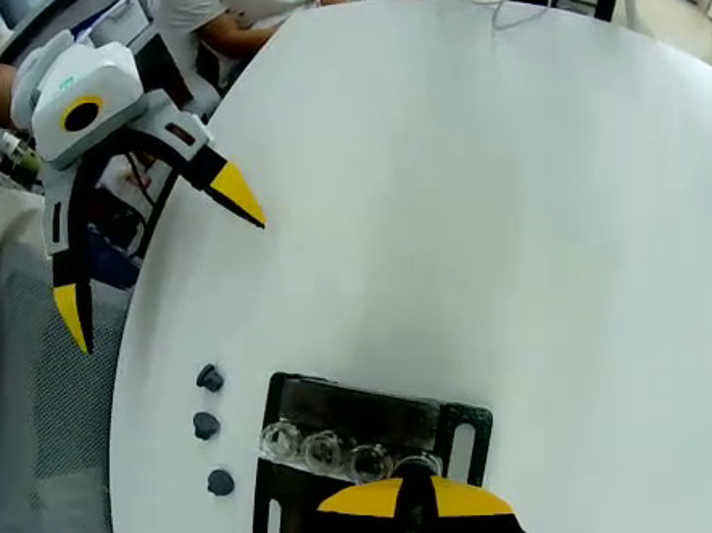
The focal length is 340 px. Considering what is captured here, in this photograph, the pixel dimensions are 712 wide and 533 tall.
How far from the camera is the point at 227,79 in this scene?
76.4 cm

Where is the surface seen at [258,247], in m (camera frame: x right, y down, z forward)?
(-0.075, -0.016, 0.256)

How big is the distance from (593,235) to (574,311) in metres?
0.060

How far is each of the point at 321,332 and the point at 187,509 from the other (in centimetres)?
18.2

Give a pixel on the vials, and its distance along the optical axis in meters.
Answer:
(327, 453), 0.139 meters

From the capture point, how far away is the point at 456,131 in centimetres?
25.4

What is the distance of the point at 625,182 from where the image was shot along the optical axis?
202mm

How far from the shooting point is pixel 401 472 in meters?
0.115

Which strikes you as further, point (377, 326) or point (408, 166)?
point (408, 166)

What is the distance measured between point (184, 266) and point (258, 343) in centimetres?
11.0

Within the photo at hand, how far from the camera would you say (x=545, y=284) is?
0.624 feet

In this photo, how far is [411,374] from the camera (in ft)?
0.628

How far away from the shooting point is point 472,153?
242 mm

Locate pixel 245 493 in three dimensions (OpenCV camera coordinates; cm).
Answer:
(-8.2, 14.9, 18.7)

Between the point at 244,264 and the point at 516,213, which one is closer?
the point at 516,213

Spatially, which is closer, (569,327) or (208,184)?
(569,327)

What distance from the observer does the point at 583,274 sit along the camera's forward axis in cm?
18.5

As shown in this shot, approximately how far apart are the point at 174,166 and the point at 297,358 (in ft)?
0.510
